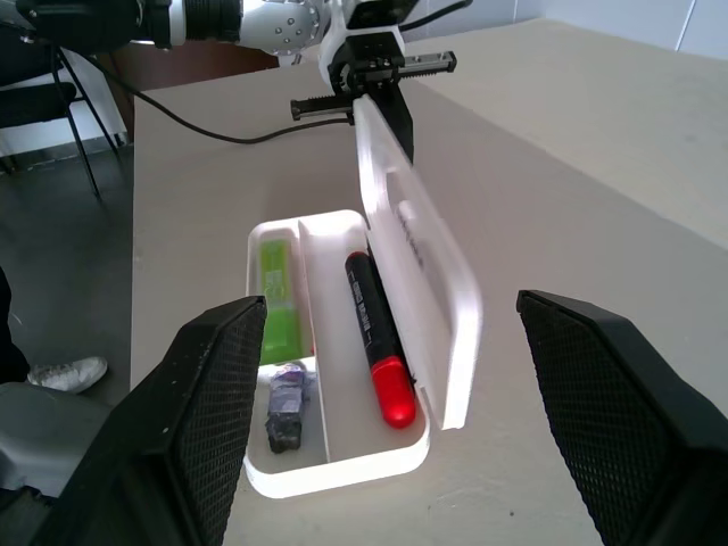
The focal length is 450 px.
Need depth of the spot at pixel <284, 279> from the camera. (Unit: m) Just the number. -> 0.300
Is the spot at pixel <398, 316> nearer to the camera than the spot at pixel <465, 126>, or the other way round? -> spot at pixel <398, 316>
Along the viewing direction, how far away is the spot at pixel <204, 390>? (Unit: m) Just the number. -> 0.066
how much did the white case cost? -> can't tell the price from a photo.
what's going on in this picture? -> a robot gripper's black fingers are in front of an open white case on a table, with a few small items inside and another robot arm at its raised lid.
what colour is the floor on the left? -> dark grey
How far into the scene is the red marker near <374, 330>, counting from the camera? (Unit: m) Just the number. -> 0.254
